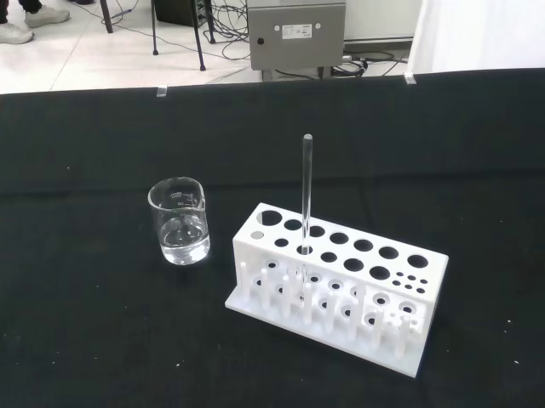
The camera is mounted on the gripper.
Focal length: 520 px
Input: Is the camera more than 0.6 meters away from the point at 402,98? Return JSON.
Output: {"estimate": true}
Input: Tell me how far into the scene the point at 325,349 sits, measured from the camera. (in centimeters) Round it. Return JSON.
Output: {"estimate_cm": 58}
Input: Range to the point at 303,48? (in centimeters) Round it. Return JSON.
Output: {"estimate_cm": 247}
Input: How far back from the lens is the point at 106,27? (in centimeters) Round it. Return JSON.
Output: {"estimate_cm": 319}
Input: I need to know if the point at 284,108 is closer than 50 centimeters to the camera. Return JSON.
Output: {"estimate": false}
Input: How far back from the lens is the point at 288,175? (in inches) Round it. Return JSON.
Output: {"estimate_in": 32}
